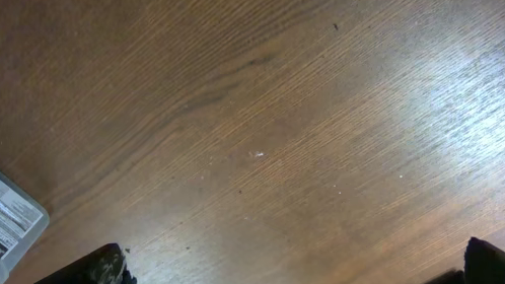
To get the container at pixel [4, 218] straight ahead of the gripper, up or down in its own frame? down
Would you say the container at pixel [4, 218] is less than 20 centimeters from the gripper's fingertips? no
